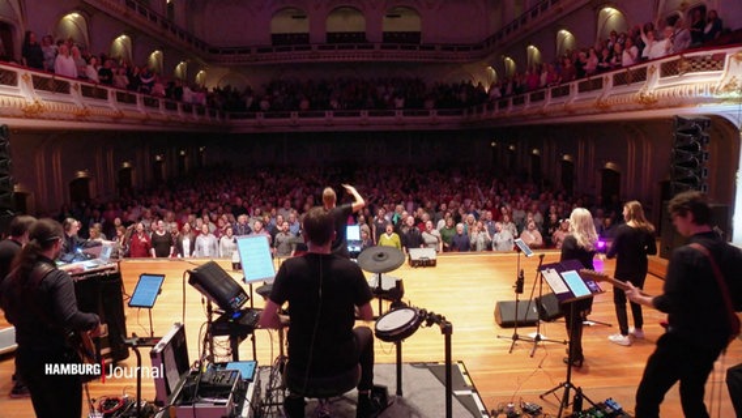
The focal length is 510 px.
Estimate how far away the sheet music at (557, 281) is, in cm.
439.5
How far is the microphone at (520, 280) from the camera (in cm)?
571.1
